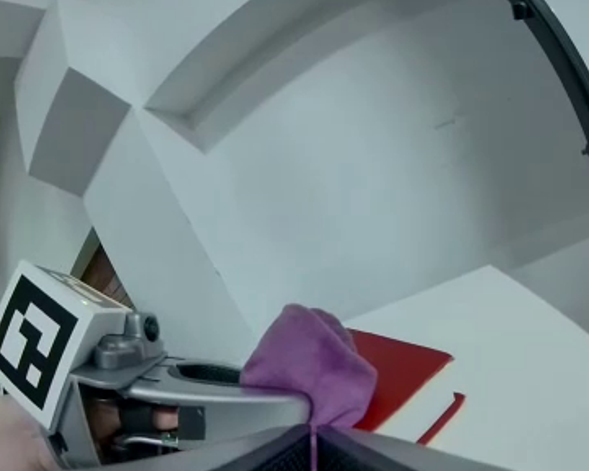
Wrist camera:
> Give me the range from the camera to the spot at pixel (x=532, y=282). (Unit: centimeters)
About 44.4 centimeters.
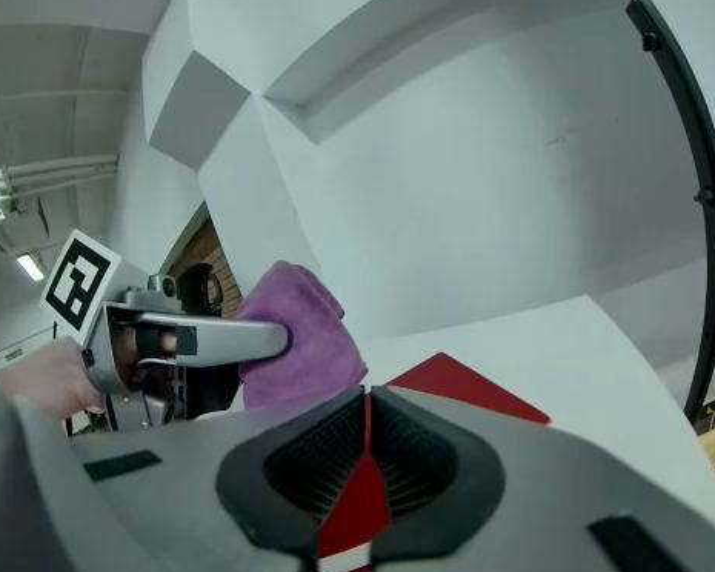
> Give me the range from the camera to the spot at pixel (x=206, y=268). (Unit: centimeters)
About 77.6 centimeters.
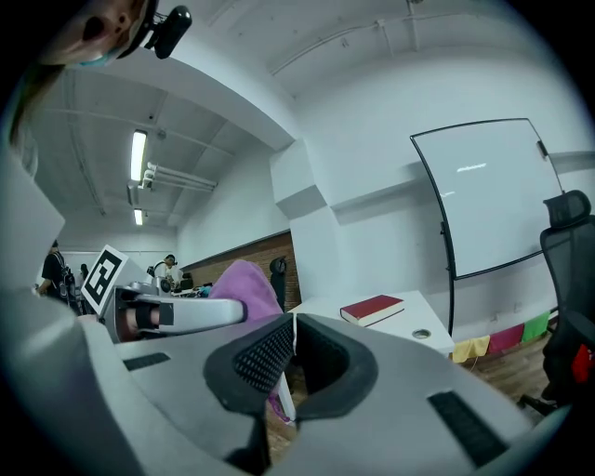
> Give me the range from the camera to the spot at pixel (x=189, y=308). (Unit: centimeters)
About 9.6 centimeters.
